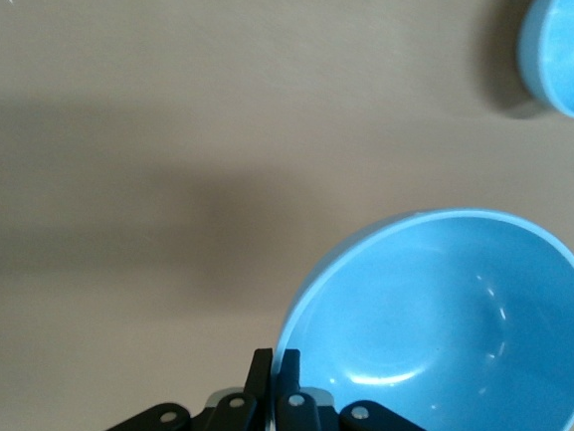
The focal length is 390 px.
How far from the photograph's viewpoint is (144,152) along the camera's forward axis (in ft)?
1.026

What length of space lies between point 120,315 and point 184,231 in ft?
0.326

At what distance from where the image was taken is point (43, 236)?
317 mm

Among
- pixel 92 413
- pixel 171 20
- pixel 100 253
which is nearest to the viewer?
pixel 171 20

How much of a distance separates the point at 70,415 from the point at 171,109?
12.25 inches

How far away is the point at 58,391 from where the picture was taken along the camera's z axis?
1.198 ft

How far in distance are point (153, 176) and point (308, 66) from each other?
15.6 centimetres

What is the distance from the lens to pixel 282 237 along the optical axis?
1.189 feet

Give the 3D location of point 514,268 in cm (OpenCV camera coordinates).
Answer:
(9.8, 2.3, 16.1)

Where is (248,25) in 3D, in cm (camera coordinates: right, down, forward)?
(-2.9, -14.5, 29.8)

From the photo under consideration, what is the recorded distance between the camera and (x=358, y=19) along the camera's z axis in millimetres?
314

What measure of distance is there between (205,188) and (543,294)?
0.839 ft

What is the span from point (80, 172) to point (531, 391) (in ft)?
1.069

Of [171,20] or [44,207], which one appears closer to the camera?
[171,20]

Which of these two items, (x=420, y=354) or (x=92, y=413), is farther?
(x=92, y=413)

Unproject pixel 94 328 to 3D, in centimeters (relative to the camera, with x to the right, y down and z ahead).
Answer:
(-17.5, 10.3, 35.2)

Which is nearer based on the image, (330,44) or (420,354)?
(420,354)

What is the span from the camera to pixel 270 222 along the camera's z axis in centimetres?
35.5

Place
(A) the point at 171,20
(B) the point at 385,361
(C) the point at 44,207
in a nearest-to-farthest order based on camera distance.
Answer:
(B) the point at 385,361, (A) the point at 171,20, (C) the point at 44,207

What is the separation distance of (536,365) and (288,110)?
0.249 m

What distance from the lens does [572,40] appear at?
342mm

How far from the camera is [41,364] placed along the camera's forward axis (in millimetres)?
352

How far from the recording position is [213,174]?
0.330 metres
